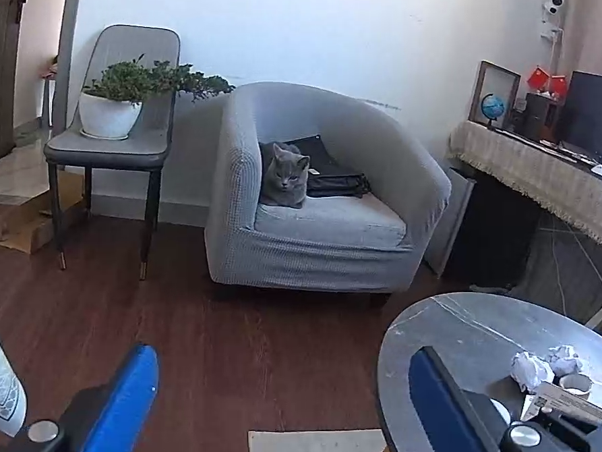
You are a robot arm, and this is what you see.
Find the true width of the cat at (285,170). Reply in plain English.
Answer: The real-world width of the cat at (285,170) is close to 124 millimetres.
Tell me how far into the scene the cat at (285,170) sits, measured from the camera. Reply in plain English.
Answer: The scene depth at the cat at (285,170) is 1101 millimetres.
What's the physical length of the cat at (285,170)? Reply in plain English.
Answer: From one end to the other, the cat at (285,170) is roughly 175 millimetres.
